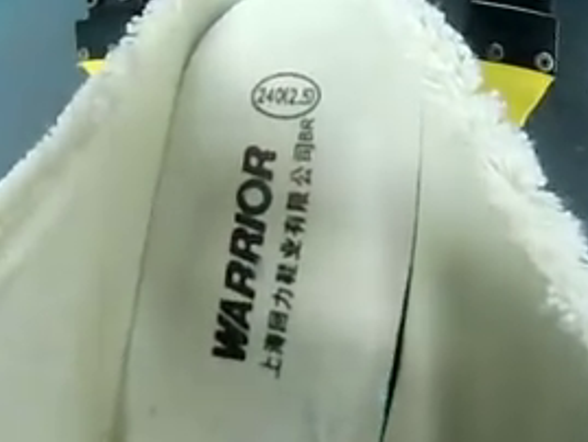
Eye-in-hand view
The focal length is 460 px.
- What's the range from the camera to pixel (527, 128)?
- 0.12 meters
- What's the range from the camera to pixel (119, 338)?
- 0.10 meters
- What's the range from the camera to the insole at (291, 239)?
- 0.10 meters
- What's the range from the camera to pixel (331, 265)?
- 0.10 meters
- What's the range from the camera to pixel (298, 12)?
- 0.11 meters
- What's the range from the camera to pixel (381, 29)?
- 0.10 meters
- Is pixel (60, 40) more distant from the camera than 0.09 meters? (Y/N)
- Y
